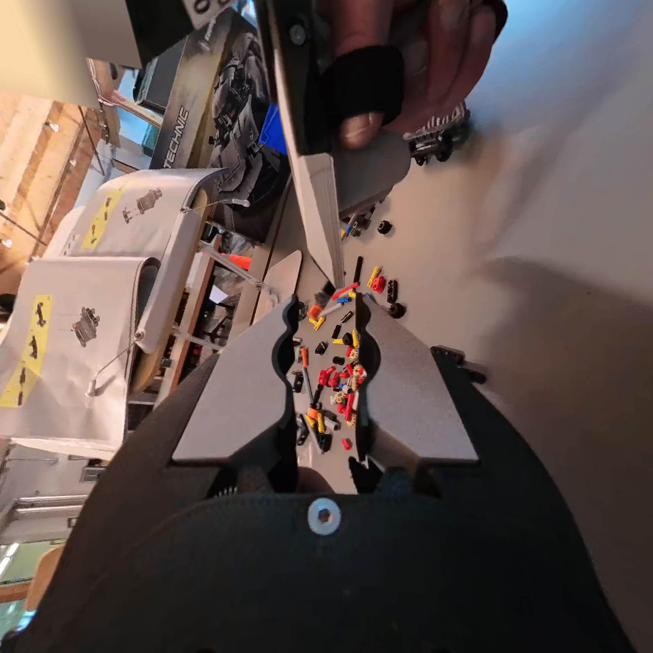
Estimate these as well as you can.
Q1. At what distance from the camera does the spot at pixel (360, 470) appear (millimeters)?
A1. ~219 millimeters

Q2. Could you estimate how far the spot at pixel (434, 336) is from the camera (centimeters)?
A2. ~19.8 centimeters

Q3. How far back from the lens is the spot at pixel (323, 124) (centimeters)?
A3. ~11.3 centimeters

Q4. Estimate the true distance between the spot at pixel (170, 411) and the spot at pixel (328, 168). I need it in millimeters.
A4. ~111 millimeters

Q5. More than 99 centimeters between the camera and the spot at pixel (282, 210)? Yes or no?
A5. No

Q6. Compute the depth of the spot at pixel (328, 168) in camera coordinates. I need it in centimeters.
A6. ~11.9 centimeters

